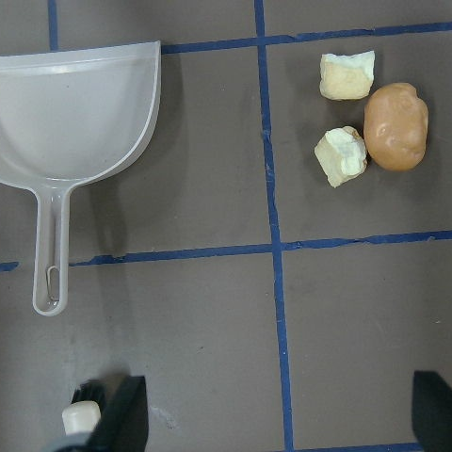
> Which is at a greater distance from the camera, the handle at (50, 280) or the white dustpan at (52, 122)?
It's the white dustpan.
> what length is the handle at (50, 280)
About 13cm.
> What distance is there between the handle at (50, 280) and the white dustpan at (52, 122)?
About 19cm.
